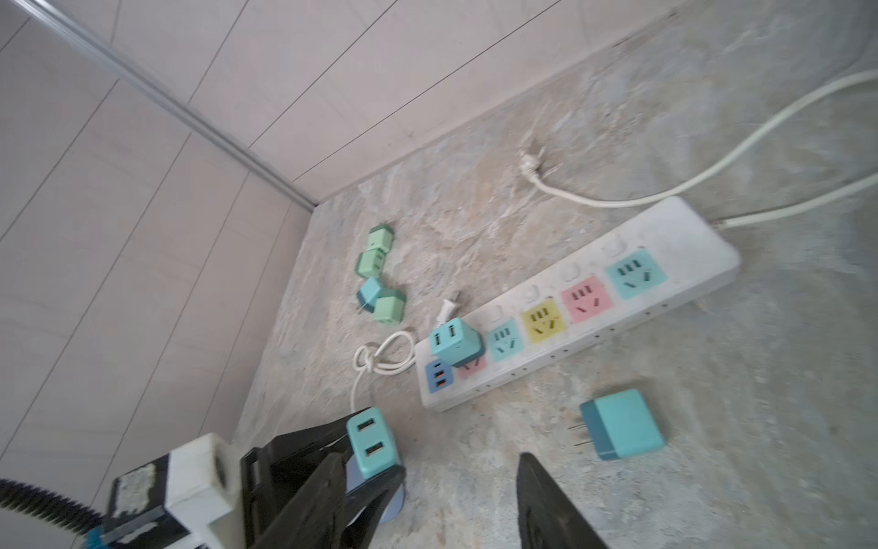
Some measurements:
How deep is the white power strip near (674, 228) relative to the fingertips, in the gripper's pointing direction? 195 mm
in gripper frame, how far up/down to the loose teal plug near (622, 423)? Down 102 mm
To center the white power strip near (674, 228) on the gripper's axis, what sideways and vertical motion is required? Right 209 mm, up 16 mm
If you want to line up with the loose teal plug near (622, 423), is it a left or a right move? Right
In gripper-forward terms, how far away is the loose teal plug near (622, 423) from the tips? 108 mm
